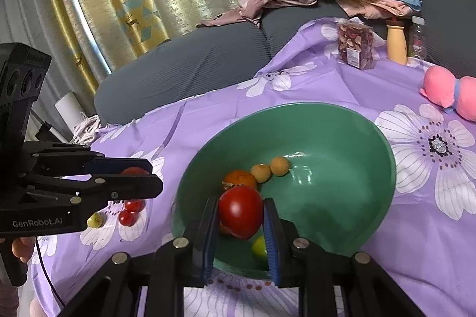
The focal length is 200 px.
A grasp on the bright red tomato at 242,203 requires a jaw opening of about 2.5 cm.
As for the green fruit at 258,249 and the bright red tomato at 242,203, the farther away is the green fruit.
